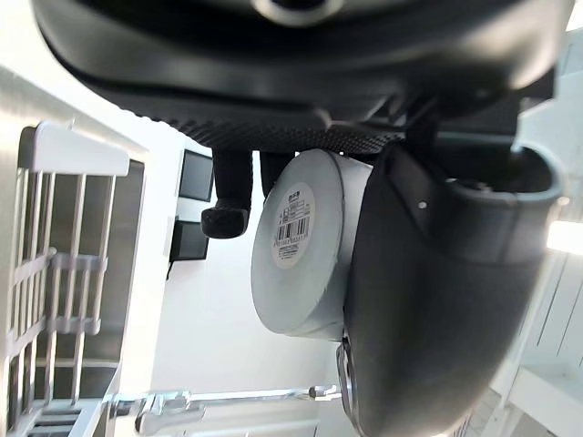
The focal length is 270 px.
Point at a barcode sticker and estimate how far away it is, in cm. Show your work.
Location: (294, 220)
Opposite edges: (288, 268), (300, 183)
Apparent size = √((300 − 288)² + (268 − 183)²) = 86 px
Physical size ≈ 3.0 cm
Distance = focal length × physical size / apparent size = 270 × 3.0 / 86 = 9.4 cm
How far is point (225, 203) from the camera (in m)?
0.138
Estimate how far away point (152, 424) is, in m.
0.459
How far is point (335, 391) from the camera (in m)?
0.490
